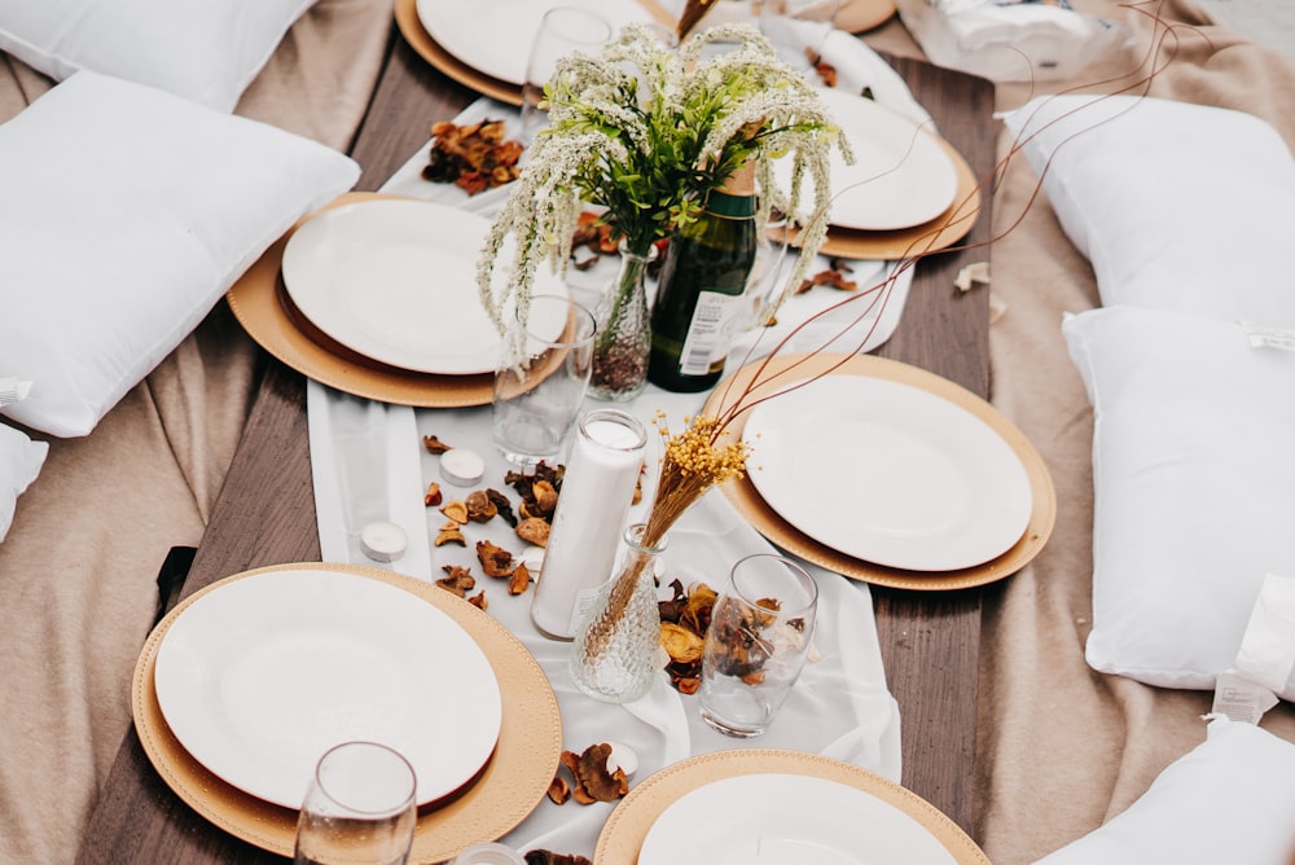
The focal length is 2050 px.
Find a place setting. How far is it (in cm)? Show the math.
Pixel: (380, 302)
Endpoints: (240, 279), (561, 333)
Size in pixels = sqrt((561 - 240)**2 + (333 - 279)**2) = 326 px
Actual size ~ 30.2 cm
Distance = focal length * actual size / size in pixels = 2050 * 30.2 / 326 = 189.9 cm
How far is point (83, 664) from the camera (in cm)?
156.3
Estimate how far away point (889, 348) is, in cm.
206.8
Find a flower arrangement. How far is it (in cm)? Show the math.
Pixel: (658, 152)
Endpoints: (487, 235), (808, 84)
Size in pixels = sqrt((808 - 487)**2 + (235 - 84)**2) = 355 px
Actual size ~ 30.3 cm
Distance = focal length * actual size / size in pixels = 2050 * 30.3 / 355 = 175.0 cm
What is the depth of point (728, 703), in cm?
160.0
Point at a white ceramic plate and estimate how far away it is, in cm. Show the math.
Pixel: (325, 681)
Endpoints: (157, 666), (499, 697)
Size in pixels = sqrt((499 - 157)**2 + (697 - 666)**2) = 343 px
Actual size ~ 25.2 cm
Distance = focal length * actual size / size in pixels = 2050 * 25.2 / 343 = 150.6 cm
